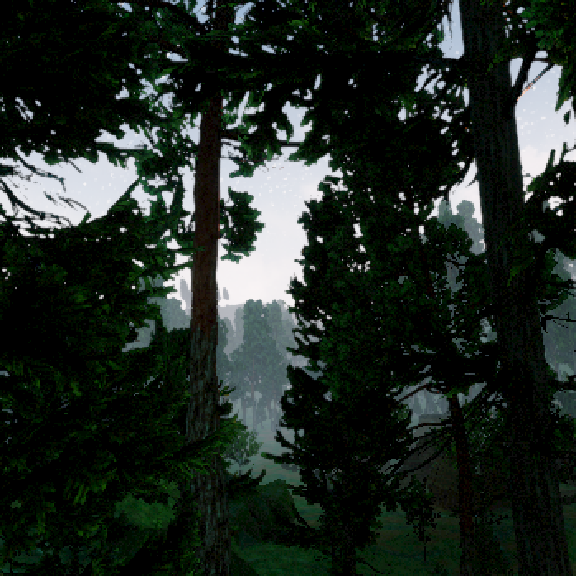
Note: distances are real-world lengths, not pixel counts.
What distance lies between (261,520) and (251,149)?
146 ft

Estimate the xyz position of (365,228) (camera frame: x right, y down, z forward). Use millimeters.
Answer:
(3348, -2371, 21941)

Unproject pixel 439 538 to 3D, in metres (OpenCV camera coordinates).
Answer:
(17.00, 28.07, 54.48)

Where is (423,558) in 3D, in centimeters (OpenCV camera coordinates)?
(1369, 2736, 4927)

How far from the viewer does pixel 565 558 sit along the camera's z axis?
13.1 m

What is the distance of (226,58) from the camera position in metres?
19.8

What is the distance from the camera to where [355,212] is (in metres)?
25.7

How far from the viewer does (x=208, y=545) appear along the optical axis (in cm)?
2203

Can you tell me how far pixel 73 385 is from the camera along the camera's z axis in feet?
13.8

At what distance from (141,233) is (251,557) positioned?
46.5 meters

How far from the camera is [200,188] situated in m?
27.3

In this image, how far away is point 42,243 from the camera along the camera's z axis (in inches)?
233

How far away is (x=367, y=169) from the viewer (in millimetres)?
23545

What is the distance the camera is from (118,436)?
476 cm

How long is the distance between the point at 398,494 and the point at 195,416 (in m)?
10.3
